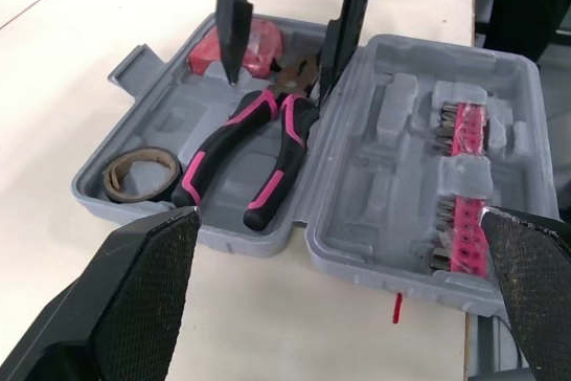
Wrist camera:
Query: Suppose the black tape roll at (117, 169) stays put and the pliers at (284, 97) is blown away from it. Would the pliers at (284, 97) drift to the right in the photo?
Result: yes
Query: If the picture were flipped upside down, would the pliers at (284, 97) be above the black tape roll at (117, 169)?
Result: no
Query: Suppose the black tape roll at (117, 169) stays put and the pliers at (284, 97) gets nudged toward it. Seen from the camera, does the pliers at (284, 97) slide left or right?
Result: left
